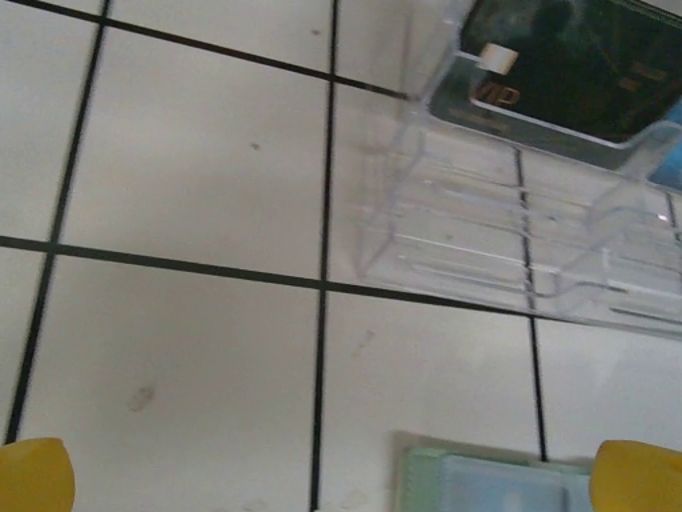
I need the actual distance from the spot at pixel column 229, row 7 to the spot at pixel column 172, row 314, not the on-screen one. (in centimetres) A string stretched from the spot at pixel column 229, row 7 to the spot at pixel column 172, row 314 would measure 14.3 cm.
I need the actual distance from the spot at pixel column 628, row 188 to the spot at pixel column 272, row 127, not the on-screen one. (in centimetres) A string stretched from the spot at pixel column 628, row 188 to the spot at pixel column 272, row 127 would measure 19.6 cm.
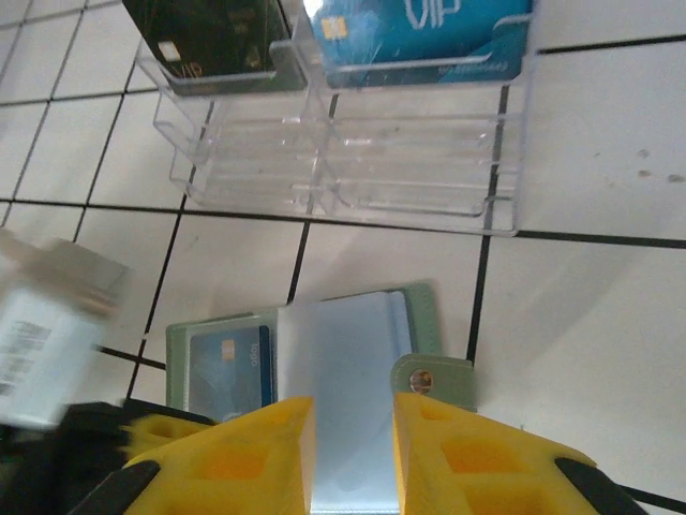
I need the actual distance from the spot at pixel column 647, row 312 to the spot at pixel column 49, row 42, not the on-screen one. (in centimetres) A string stretched from the spot at pixel column 647, row 312 to the spot at pixel column 49, row 42 would measure 53.8 cm.
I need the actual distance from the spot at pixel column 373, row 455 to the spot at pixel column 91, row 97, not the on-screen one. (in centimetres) A string stretched from the spot at pixel column 373, row 455 to the spot at pixel column 91, row 97 would measure 37.0 cm.
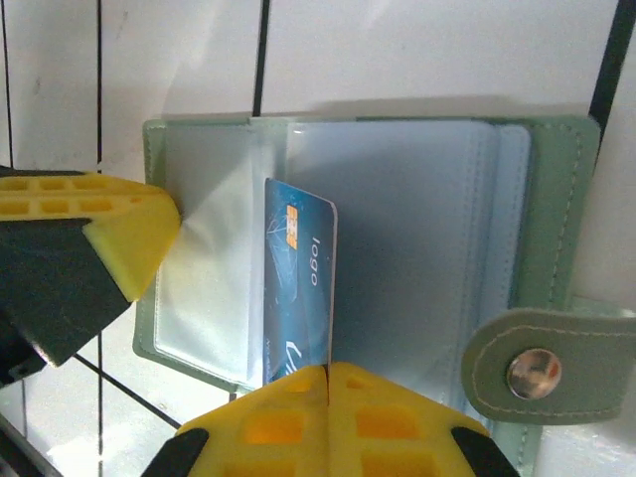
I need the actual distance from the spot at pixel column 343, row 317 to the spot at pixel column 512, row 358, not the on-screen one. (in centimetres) A string stretched from the spot at pixel column 343, row 317 to the spot at pixel column 512, row 358 would measure 5.2 cm.
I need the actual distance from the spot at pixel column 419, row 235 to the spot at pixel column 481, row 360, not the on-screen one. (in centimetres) A string stretched from the spot at pixel column 419, row 235 to the spot at pixel column 481, row 360 would measure 3.5 cm.
